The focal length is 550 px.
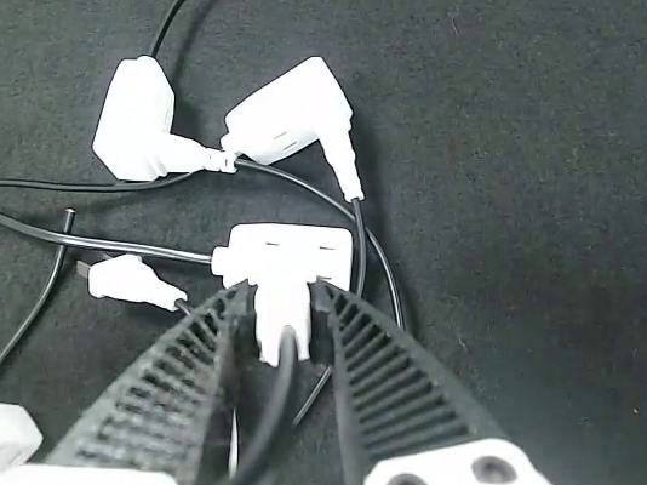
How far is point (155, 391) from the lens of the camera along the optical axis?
9.3cm

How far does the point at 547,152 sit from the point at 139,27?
20.7 centimetres

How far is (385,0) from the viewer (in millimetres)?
262

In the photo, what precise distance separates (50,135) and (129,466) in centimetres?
23.0

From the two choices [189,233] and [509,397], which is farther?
[189,233]

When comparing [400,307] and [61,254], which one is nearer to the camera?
[400,307]

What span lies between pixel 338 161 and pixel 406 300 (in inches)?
2.40

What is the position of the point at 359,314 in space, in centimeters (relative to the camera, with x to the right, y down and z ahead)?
(0.8, 1.5, 11.8)

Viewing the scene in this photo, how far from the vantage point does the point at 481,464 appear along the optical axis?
0.261 feet

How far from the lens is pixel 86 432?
85 mm

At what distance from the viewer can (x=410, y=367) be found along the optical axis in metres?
0.100

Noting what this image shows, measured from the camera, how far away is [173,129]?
0.258 m

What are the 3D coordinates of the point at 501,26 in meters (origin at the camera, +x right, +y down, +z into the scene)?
(0.081, -0.099, 0.249)

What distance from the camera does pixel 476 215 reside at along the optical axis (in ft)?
0.734

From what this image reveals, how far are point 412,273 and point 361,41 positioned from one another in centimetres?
11.5

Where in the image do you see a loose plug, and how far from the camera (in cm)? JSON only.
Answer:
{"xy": [127, 281], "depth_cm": 22.0}

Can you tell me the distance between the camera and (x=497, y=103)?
0.779ft

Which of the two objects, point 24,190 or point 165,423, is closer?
point 165,423
